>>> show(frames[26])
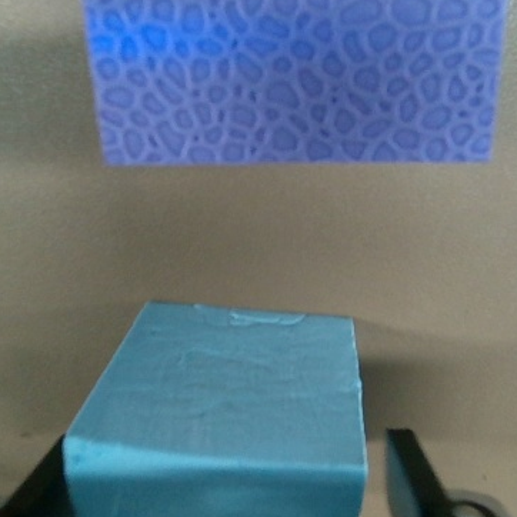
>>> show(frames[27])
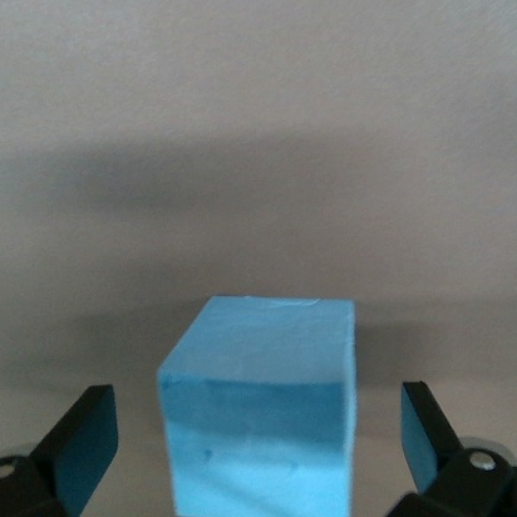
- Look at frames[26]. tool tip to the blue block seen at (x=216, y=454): 0.056 m
